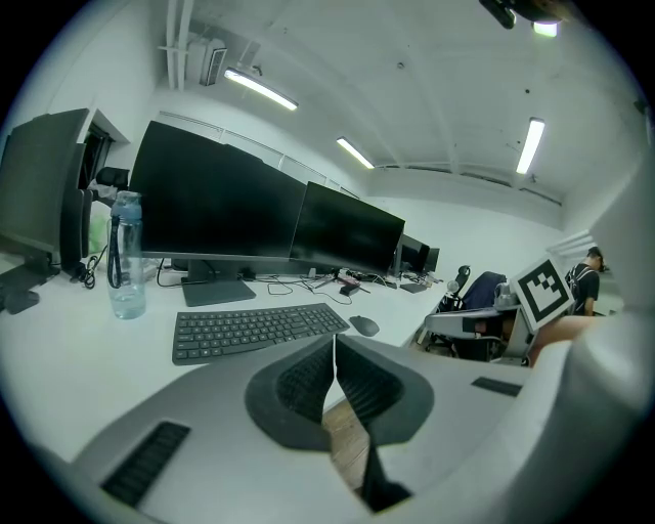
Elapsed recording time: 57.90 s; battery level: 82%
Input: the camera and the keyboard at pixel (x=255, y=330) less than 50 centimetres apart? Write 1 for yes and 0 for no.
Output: 1
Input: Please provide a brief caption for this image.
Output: Gripper view of an office desk
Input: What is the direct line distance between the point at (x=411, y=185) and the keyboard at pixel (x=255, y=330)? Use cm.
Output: The direct distance between the point at (x=411, y=185) and the keyboard at pixel (x=255, y=330) works out to 463.1 centimetres.
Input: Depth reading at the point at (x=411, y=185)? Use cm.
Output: The camera sees the point at (x=411, y=185) at a depth of 364.7 centimetres.
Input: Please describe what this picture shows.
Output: The picture shows a wide-angle view past a gripper toward a white desk with dark monitors, a keyboard, a mouse and a blue-tinted water bottle, with a person in the background at the right.
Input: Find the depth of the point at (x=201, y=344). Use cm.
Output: Relative to the camera, the point at (x=201, y=344) sits at a depth of 20.9 centimetres.
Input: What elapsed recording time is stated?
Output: The stated elapsed recording time is 57.90 s.
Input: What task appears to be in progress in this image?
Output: A gripper appears to be positioned over an office desk, although no specific manipulation is clearly under way.
